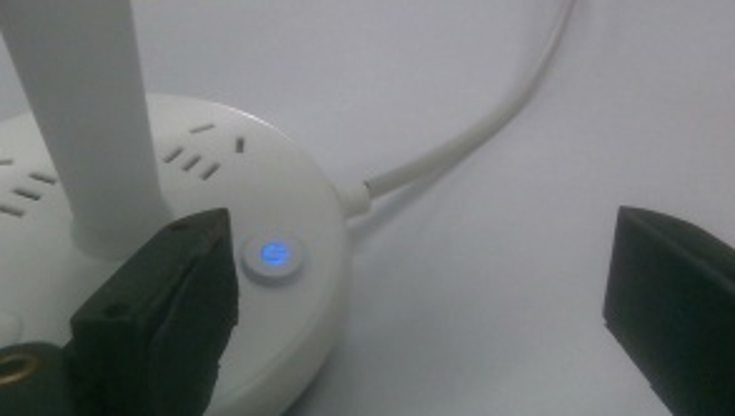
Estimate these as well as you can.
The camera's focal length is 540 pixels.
i need the depth for pixel 367,144
Reply in plain English. -> The camera is 22.0 cm from pixel 367,144.
By how much does the camera's distance to pixel 354,244 exceed its distance to pixel 94,38? Reply in plain English. -> It's 8.8 cm deeper.
Which lies at the greater depth: pixel 329,299 or pixel 502,201? Reply in plain English. -> I think pixel 502,201.
So how much further back is pixel 663,191 than pixel 417,404, then? Reply in plain English. -> Pixel 663,191 sits 8.0 cm further back.
Say how far pixel 417,404 is from pixel 94,38. Reply in plain English. -> My estimate is 11.6 cm.
